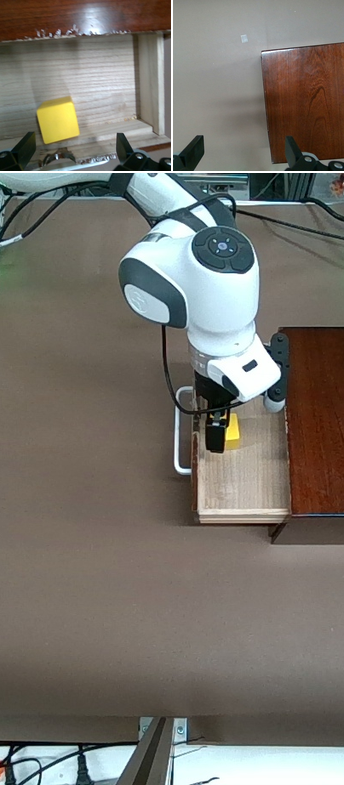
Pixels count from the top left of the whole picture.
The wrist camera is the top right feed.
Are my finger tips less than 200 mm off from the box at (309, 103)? No
